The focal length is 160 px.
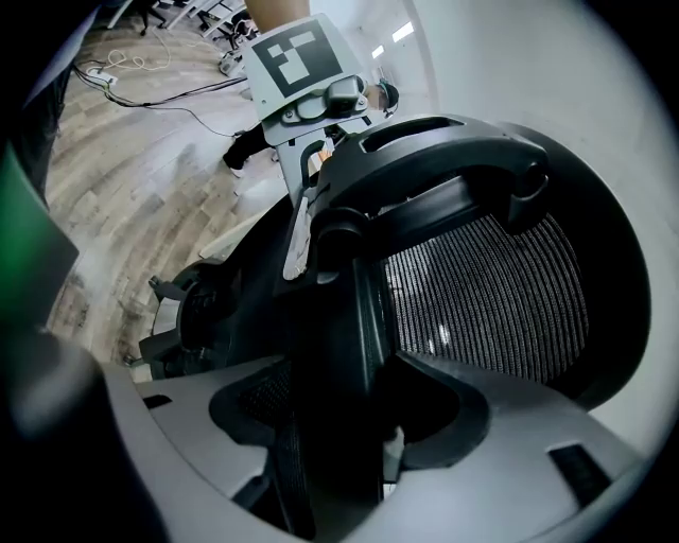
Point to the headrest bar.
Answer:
(447, 159)

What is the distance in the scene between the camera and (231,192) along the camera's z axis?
1.36 m

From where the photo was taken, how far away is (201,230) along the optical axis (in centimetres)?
101.2

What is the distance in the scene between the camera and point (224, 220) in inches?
48.74

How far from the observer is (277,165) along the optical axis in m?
2.30

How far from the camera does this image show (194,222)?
966mm
